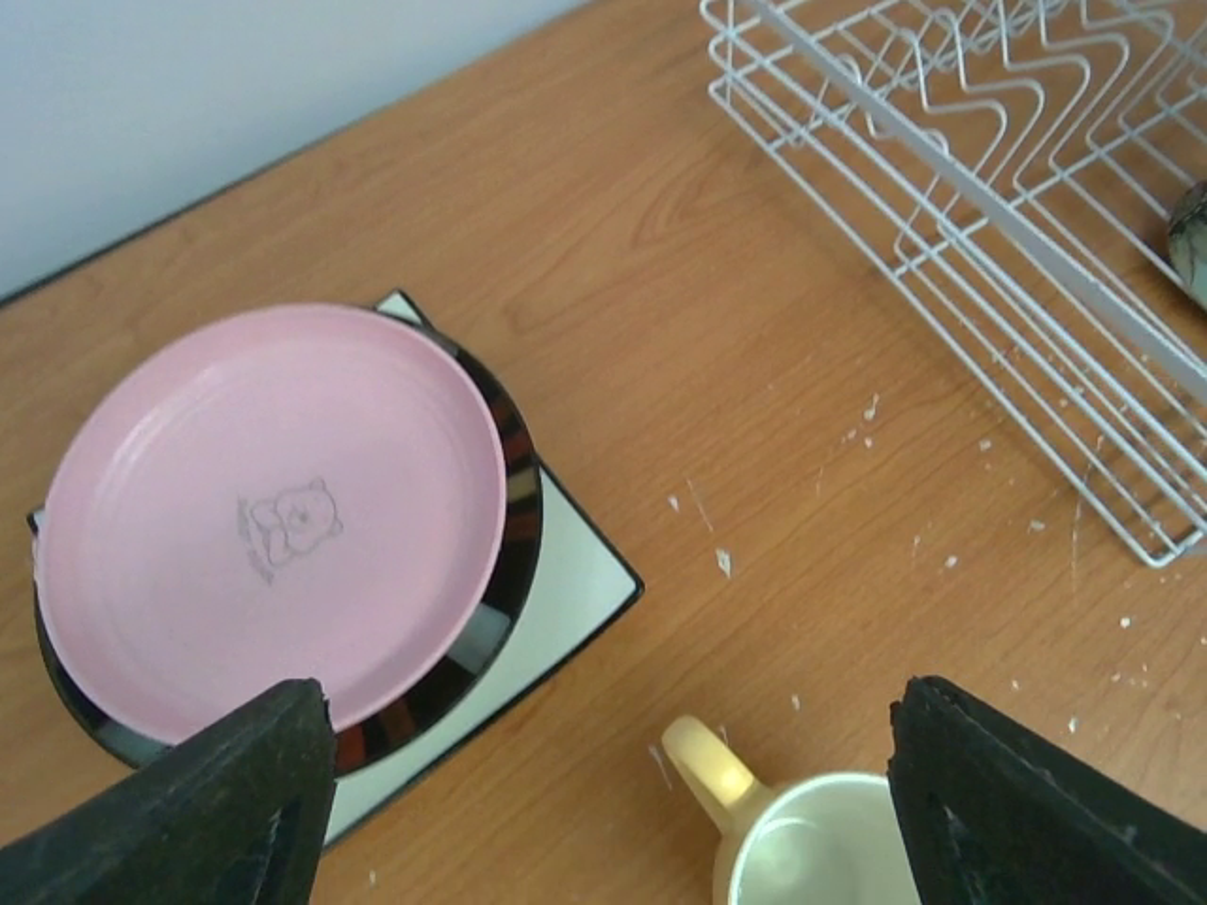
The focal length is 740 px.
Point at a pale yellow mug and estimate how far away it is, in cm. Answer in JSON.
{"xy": [815, 839], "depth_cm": 30.1}
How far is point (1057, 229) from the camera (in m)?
0.433
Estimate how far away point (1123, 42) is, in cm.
48.9
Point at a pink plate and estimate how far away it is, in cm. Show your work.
Pixel: (274, 510)
Edges: (41, 539), (503, 502)
Size in pixels = √((503 − 41)² + (539 − 502)²) = 463 px
True size ≈ 19.8 cm
Distance = focal length × true size ÷ size in pixels = 740 × 19.8 ÷ 463 = 31.6 cm
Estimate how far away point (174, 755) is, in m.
0.070
